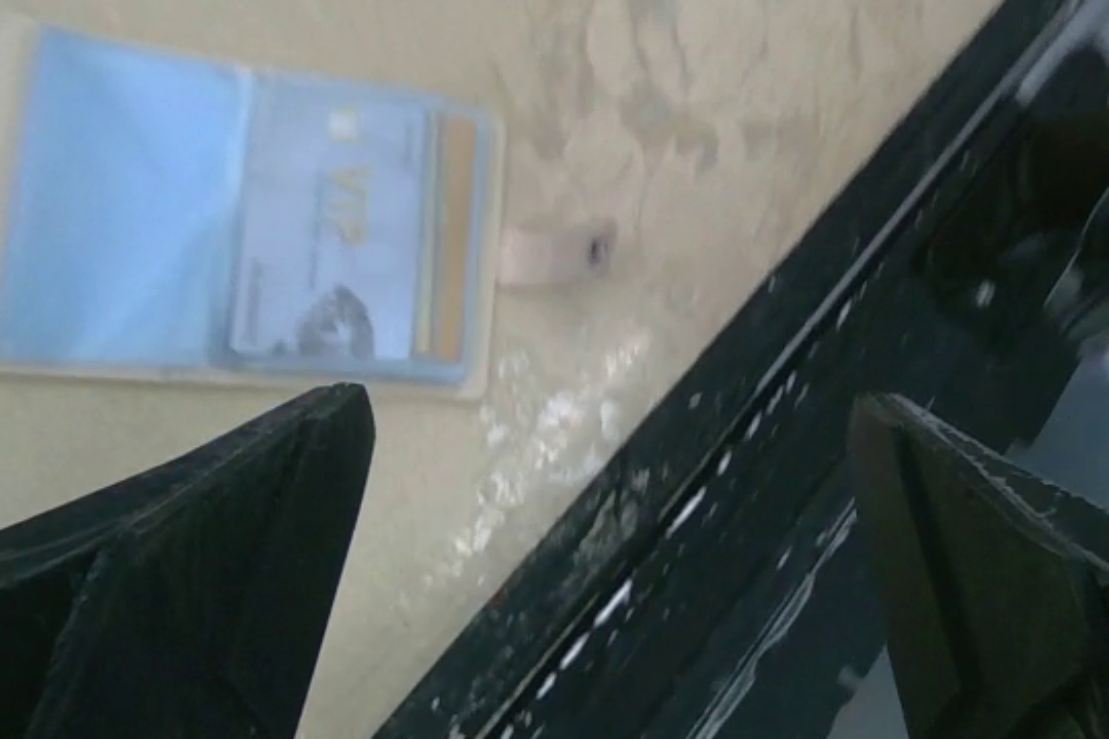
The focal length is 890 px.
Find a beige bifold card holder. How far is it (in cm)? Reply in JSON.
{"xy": [226, 224], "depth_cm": 27.3}
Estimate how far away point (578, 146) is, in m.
0.35
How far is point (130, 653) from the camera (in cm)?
7.9
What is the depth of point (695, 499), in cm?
35.0
